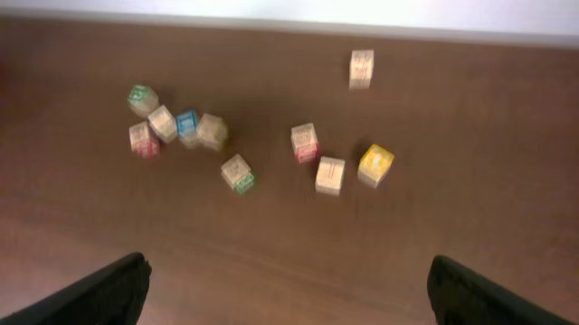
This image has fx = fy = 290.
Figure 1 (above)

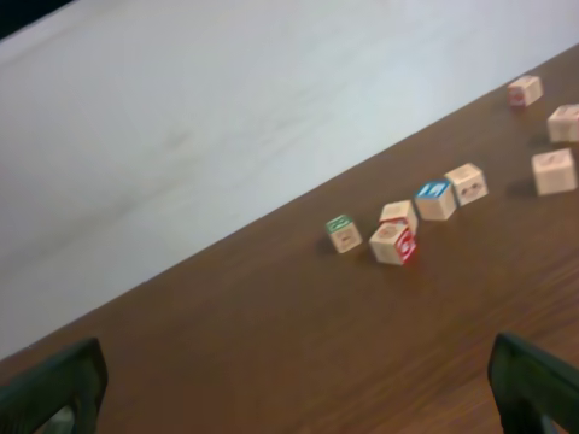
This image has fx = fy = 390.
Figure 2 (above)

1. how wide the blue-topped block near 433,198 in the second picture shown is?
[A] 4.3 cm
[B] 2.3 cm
A
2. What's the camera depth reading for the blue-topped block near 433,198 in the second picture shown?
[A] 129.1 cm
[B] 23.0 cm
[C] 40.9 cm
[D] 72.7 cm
C
